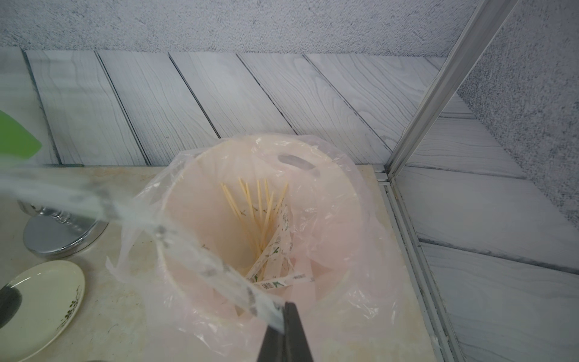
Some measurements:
Quick one: depth of the spot at pixel 422,255?
[A] 37.1 in [B] 17.5 in
[B] 17.5 in

Determine whether the spot at pixel 106,329 is positioned farther from the camera than the spot at pixel 289,298.
[A] Yes [B] No
[A] Yes

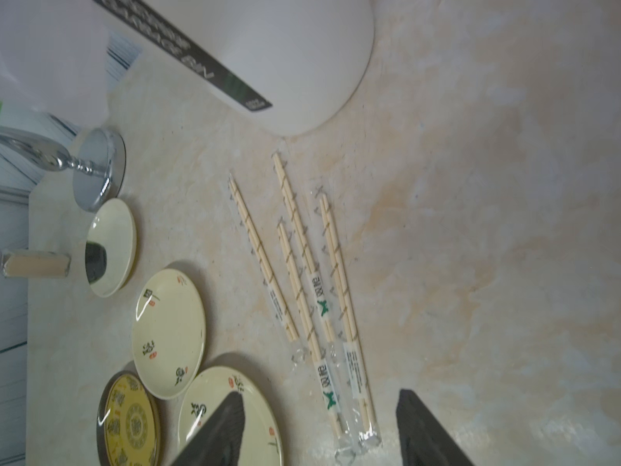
Quick one: depth of the spot at pixel 315,257?
[A] 9.8 in [B] 19.4 in [C] 13.8 in
[A] 9.8 in

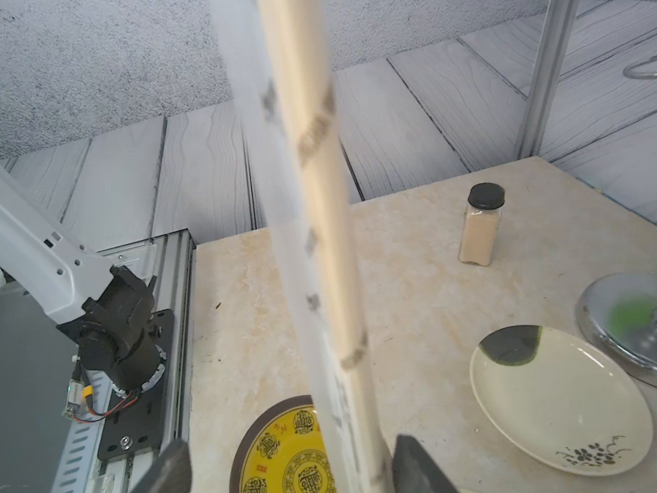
Quick one: depth of the spot at pixel 522,152?
[A] 63.9 in [B] 13.8 in [C] 137.3 in [D] 29.7 in
[D] 29.7 in

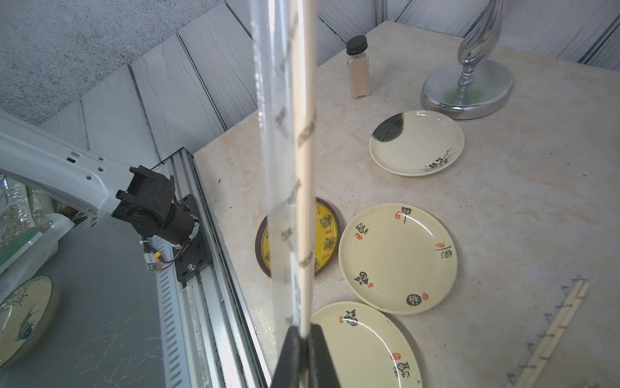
Quick one: depth of the spot at pixel 395,72?
[A] 20.5 in [B] 35.3 in [C] 11.9 in [D] 6.9 in
[A] 20.5 in

